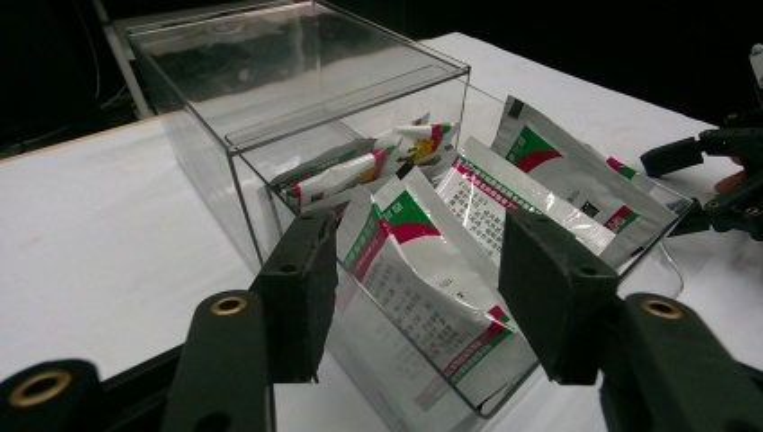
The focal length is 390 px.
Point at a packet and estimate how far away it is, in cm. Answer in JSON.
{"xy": [443, 314], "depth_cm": 12.6}
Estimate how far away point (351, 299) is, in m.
0.154
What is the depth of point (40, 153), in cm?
35.1
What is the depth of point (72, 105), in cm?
132.9
